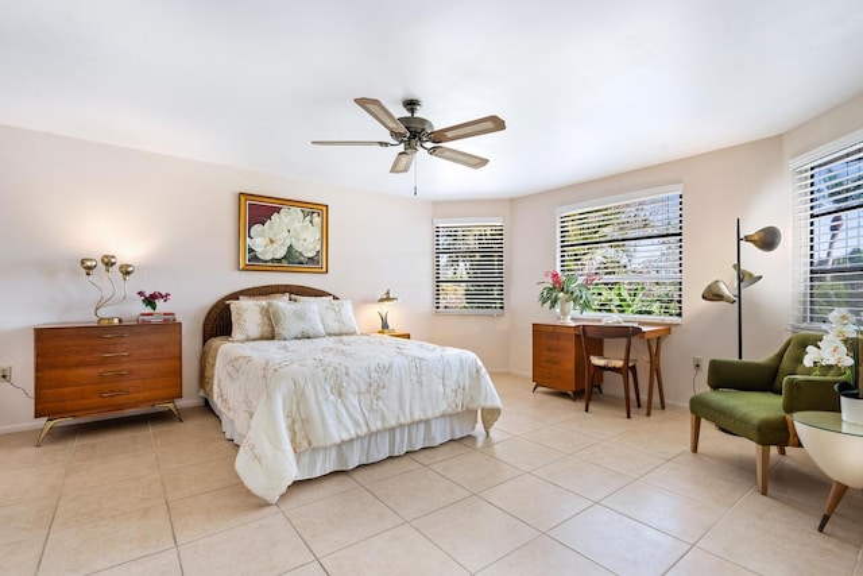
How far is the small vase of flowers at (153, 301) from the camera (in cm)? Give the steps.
Edges: (136, 294), (171, 295)
Real size: about 30.7 cm
Apparent size = sqrt((171 - 136)^2 + (295 - 294)^2) = 35 px
Focal length: about 400 px
Depth = focal length * real size / apparent size = 400 * 30.7 / 35 = 350.9 cm
